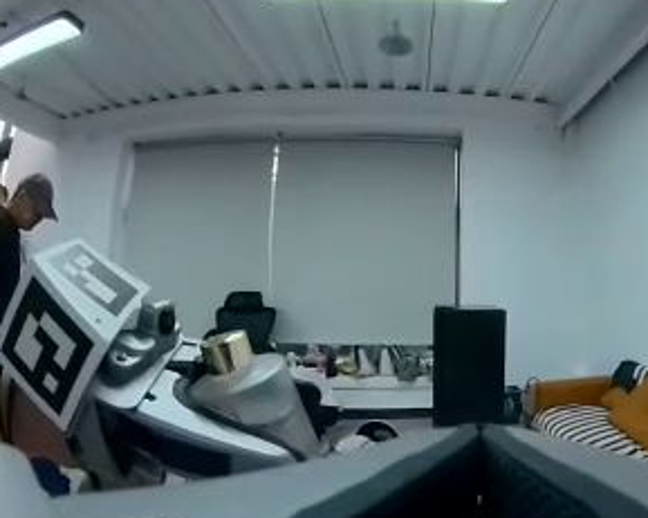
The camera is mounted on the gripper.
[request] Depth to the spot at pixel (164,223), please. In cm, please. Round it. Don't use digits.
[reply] Three hundred eighty-nine centimetres
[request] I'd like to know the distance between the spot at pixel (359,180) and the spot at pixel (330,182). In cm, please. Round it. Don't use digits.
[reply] Twenty-nine centimetres
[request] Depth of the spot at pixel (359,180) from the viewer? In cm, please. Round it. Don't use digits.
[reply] Three hundred thirty-four centimetres
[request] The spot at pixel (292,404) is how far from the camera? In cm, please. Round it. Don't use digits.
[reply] Twenty-three centimetres
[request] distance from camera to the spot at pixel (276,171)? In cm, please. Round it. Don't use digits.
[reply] Three hundred fifty-eight centimetres
